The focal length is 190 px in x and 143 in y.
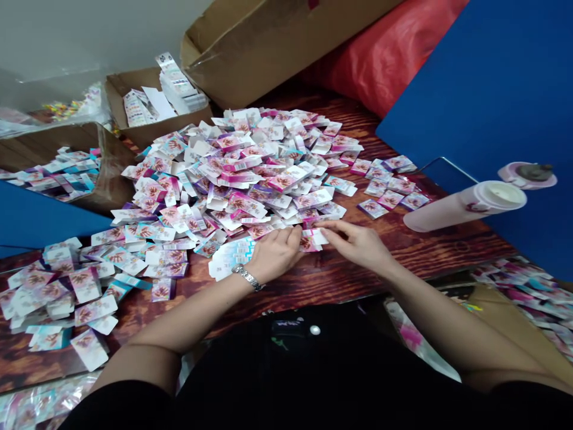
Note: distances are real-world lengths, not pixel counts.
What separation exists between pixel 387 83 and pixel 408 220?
47.6cm

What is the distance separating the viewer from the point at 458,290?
1.886 feet

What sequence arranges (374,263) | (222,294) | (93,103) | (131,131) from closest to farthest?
(222,294), (374,263), (131,131), (93,103)

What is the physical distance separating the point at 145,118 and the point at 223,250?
2.060 ft

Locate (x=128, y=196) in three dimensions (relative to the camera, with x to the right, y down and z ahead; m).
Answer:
(-0.392, -0.059, 0.402)

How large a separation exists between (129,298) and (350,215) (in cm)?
58.3

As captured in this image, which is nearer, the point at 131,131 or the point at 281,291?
the point at 281,291

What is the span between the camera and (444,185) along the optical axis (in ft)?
1.771

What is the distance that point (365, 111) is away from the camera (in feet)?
2.336

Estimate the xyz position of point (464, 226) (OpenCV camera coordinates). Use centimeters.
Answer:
(41.4, 3.7, 52.2)

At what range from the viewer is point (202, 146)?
16.15 inches

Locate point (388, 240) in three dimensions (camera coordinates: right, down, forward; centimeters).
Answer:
(22.9, 7.8, 47.9)

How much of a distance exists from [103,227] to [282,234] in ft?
1.381

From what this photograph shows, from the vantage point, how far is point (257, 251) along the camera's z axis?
329 mm

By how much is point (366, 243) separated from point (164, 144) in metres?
0.509

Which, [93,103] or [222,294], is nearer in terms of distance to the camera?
[222,294]

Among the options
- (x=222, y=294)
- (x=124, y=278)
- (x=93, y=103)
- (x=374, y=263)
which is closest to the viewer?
(x=222, y=294)

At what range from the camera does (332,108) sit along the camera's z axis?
70.8 centimetres

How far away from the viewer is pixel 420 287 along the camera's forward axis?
0.289 m

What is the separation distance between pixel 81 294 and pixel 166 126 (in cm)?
57.2

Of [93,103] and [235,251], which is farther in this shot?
[93,103]

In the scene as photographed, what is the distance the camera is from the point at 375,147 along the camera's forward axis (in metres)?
0.624

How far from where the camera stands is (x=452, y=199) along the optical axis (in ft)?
1.268
